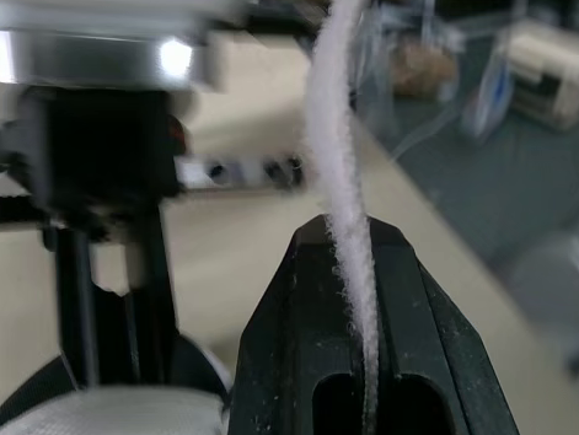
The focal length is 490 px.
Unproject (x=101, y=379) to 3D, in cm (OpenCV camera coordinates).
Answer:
(-4.9, 4.2, 12.7)

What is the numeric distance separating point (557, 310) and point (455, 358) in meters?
0.33

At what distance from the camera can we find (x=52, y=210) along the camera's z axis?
106 millimetres

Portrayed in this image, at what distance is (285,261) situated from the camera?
0.07 m

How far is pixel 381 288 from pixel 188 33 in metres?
0.06

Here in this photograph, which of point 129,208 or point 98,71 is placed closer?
point 98,71

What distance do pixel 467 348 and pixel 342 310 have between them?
1.7cm

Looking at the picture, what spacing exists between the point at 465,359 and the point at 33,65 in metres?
0.08

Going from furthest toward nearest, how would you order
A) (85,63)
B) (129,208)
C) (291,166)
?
(291,166) → (129,208) → (85,63)

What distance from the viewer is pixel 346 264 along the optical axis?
0.224 feet

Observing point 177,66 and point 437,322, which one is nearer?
point 437,322

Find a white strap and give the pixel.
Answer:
[343,82]

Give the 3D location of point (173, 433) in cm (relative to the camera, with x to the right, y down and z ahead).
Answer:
(-2.8, 5.1, 11.8)

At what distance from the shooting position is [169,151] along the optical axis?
103 mm

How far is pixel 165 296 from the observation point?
0.436 feet

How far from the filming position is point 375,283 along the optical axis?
0.07 m

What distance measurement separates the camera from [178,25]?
3.39 inches

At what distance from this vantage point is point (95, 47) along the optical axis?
0.08 m
